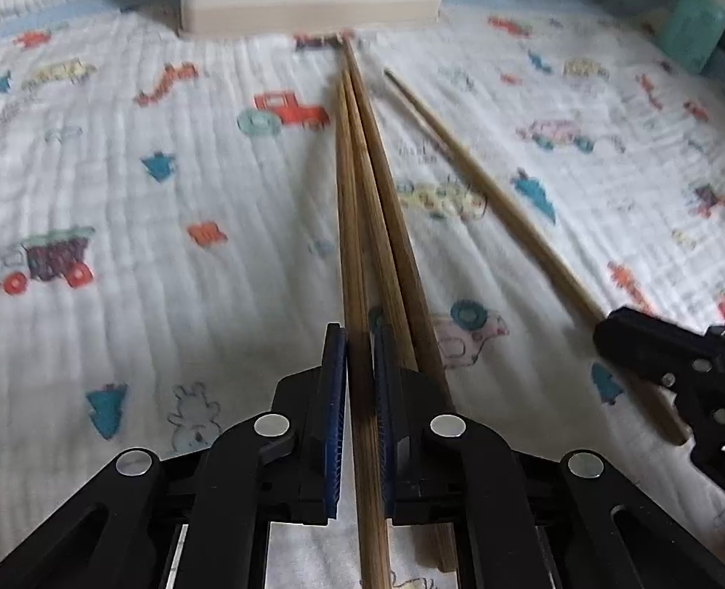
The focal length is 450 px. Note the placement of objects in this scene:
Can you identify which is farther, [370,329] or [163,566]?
[370,329]

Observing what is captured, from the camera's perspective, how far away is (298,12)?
240 millimetres

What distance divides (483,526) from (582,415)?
0.11 m

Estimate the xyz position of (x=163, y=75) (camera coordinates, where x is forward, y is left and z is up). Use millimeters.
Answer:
(210, 112, 118)

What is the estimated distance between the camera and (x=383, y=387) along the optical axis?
9.8 centimetres

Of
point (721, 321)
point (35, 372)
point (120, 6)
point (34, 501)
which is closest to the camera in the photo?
point (34, 501)

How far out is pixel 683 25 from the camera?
13.73 inches

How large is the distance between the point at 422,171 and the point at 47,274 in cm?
17.0

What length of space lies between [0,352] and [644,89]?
18.28 inches

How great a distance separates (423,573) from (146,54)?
0.955ft

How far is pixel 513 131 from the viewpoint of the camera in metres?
0.23

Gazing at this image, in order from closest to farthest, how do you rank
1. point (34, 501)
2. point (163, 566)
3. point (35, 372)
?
1. point (163, 566)
2. point (34, 501)
3. point (35, 372)

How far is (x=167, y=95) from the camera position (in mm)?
202

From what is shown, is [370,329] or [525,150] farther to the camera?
[525,150]

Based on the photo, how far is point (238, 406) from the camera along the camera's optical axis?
137mm

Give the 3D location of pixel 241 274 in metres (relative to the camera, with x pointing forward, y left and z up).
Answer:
(0.160, 0.044, 0.007)

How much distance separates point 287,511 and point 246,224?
4.89 inches

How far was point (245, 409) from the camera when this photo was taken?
5.38 inches

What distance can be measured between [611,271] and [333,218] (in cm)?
13.2

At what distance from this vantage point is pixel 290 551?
0.382ft

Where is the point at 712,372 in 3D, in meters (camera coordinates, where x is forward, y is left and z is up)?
(0.116, -0.117, -0.032)

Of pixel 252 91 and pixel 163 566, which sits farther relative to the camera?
pixel 252 91

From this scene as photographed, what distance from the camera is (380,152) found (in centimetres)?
19.6
